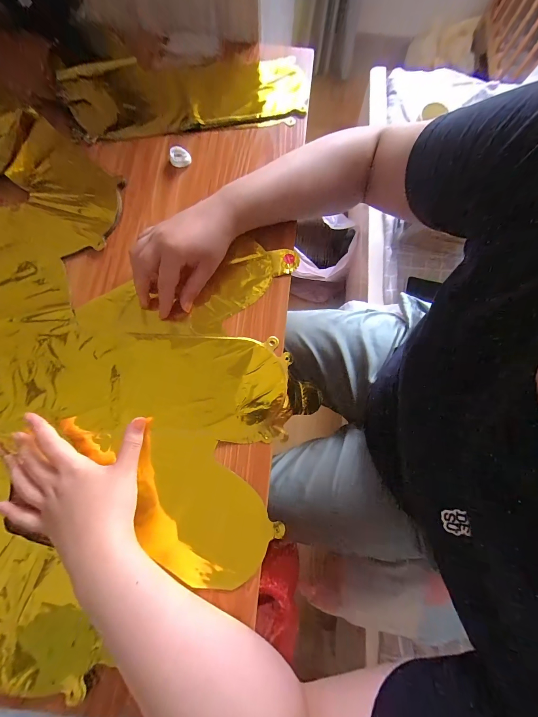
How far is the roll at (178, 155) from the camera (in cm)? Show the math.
Edge pixels: (179, 145), (179, 168)
True size ~ 3.3 cm
Apparent size = 168 - 145 = 23 px
Focal length ~ 280 px
Distance from the camera = focal length * true size / apparent size = 280 * 3.3 / 23 = 40.2 cm
